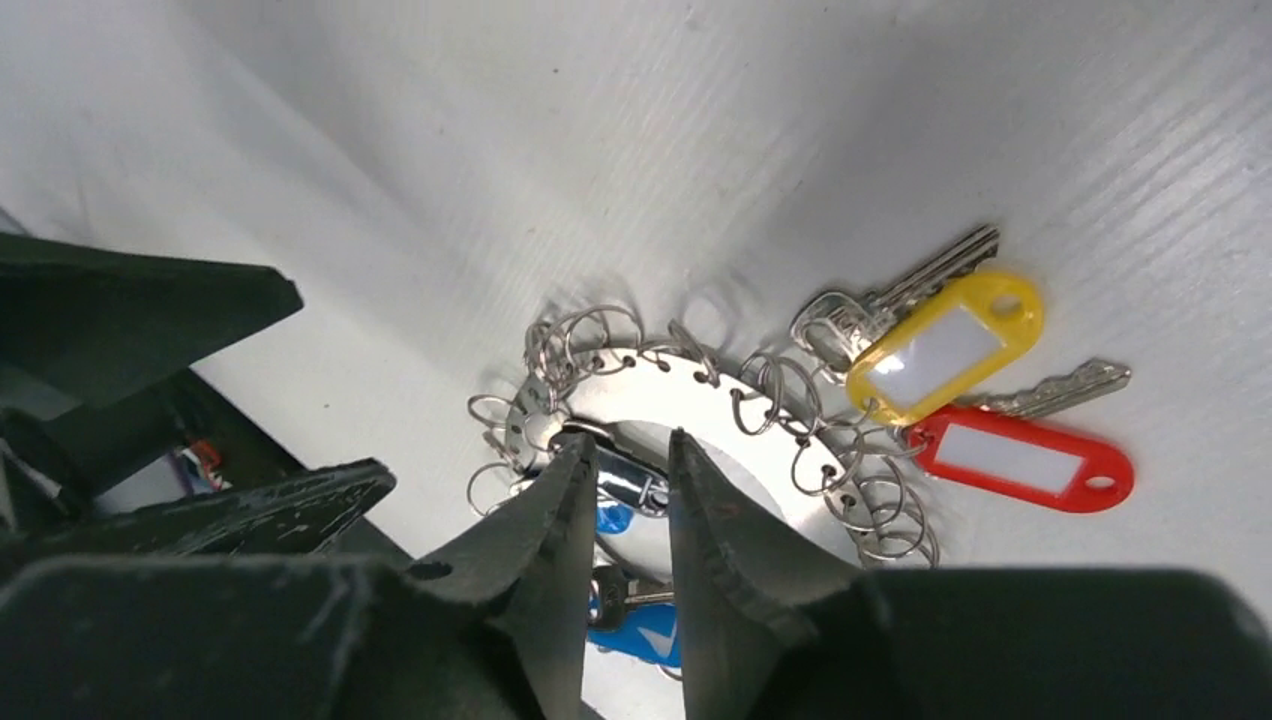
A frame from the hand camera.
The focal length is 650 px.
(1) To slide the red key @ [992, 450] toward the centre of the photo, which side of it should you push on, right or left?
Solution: right
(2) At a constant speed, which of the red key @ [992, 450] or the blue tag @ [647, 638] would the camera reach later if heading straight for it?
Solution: the blue tag
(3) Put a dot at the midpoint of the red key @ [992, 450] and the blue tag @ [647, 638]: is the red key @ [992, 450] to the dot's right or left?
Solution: right
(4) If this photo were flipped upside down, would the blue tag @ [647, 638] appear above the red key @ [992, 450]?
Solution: yes
